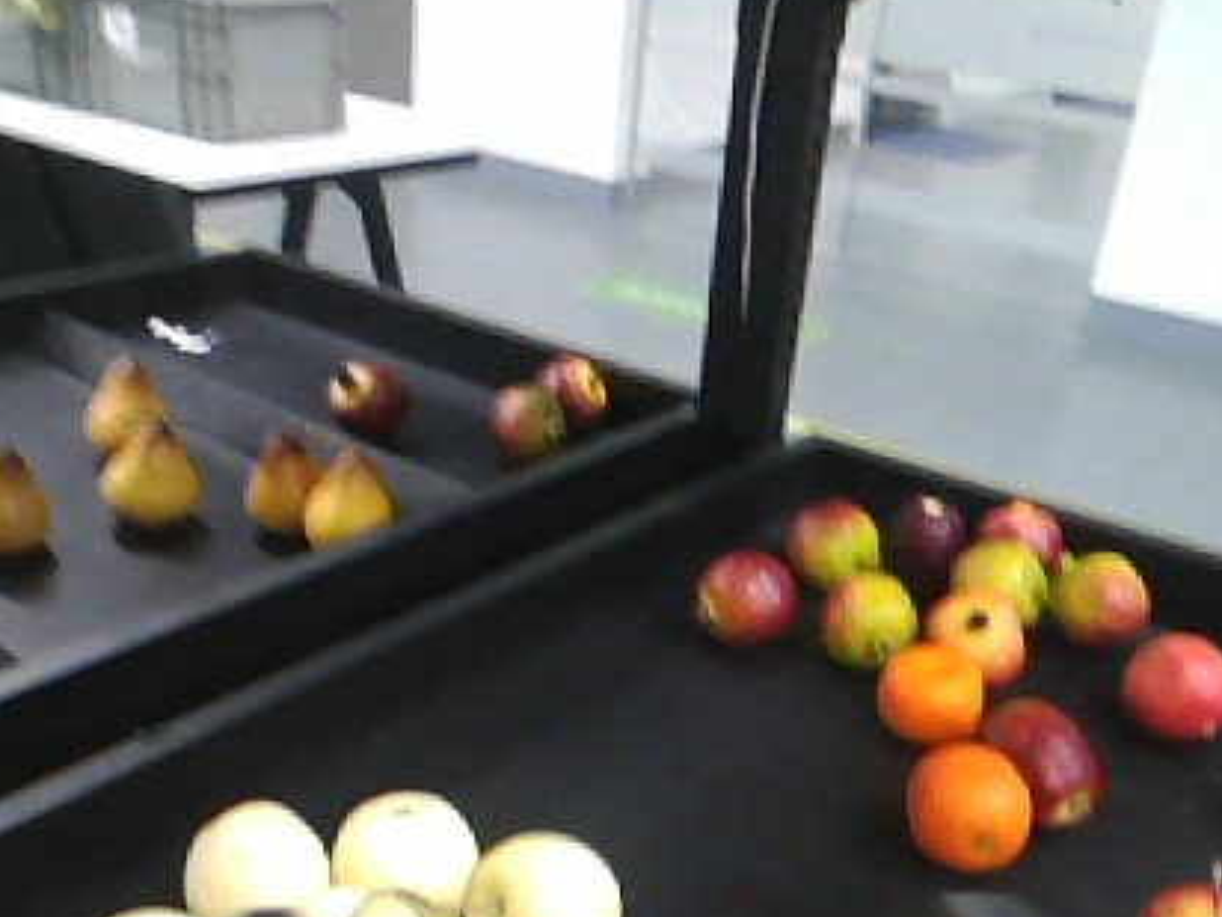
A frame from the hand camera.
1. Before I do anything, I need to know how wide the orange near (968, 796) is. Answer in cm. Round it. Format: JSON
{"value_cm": 7}
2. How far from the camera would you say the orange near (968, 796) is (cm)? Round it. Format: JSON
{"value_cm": 90}
